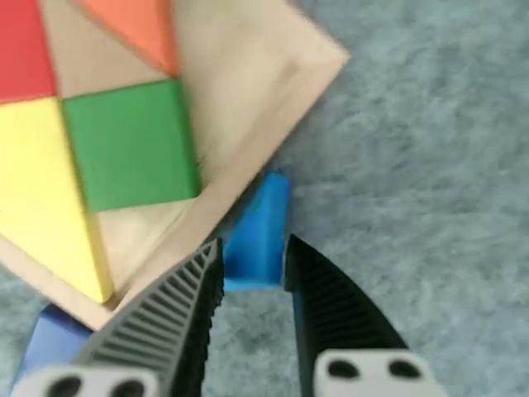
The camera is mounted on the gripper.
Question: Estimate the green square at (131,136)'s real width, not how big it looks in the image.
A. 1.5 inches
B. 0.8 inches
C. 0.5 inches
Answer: A.

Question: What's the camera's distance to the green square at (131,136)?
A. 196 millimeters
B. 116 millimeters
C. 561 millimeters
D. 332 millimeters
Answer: B.

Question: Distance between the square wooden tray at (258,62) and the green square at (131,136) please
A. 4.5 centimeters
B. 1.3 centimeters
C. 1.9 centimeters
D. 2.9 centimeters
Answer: A.

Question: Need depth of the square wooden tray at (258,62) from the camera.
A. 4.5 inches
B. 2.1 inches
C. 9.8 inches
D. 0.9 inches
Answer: A.

